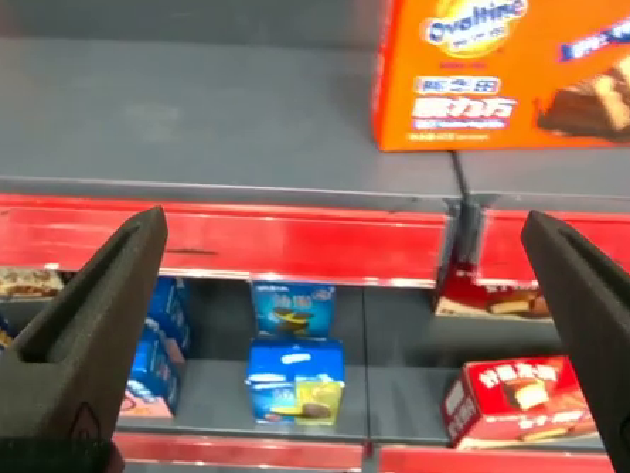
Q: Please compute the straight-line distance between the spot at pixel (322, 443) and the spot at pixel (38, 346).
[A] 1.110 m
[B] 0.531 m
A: [B]
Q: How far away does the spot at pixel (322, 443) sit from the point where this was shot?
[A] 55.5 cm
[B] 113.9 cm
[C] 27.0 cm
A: [A]
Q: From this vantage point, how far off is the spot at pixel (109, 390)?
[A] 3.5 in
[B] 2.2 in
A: [A]
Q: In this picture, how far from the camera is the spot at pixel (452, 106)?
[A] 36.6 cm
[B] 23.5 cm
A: [B]
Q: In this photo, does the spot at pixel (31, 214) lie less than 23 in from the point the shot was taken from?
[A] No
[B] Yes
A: [B]
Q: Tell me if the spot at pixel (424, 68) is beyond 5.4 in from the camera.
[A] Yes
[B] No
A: [A]
